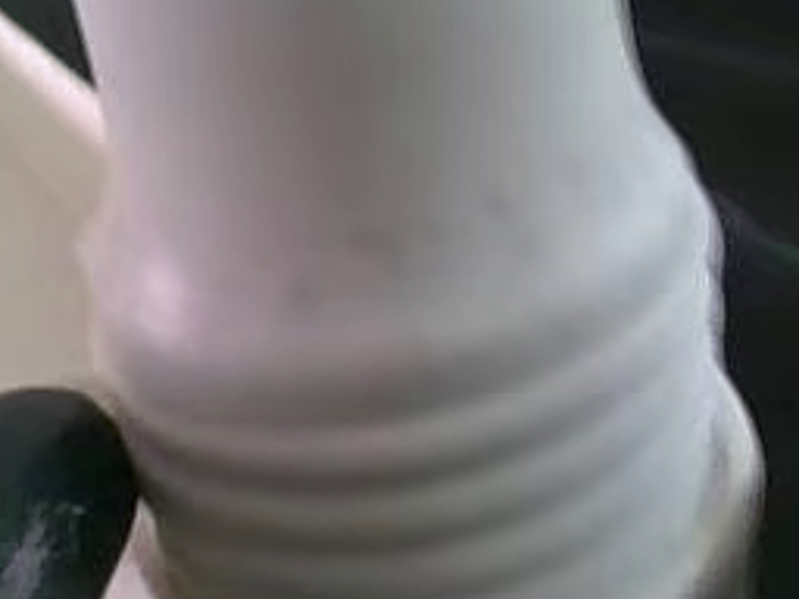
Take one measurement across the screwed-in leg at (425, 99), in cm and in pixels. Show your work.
True size: about 3.4 cm
Edges: (113, 155), (629, 64)
Size in the image = sqrt((629 - 113)^2 + (155 - 64)^2) = 524 px
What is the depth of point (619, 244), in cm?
7.9
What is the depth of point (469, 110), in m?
0.072
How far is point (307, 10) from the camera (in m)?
0.069
